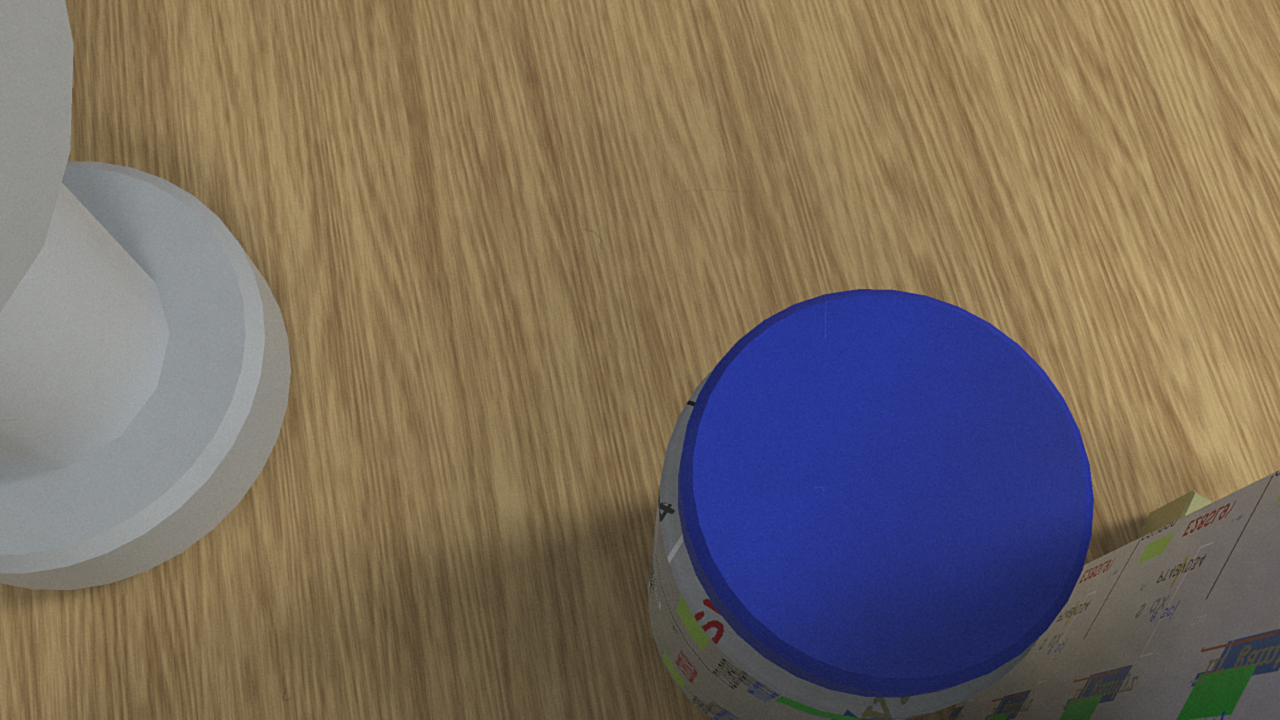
### Is the jar located at (865, 514) at less than 30 cm from the camera?
yes

### In terms of distance from the camera, by what margin does point (135, 530) exceed point (859, 360)?
10.1 cm

### I'd like to know how much farther point (1125, 156) is than point (1174, 565) from where the camera is.
16.0 cm

### camera to point (772, 425) distance pls
20.4 cm

### Estimate depth: point (1235, 124).
39.0 cm

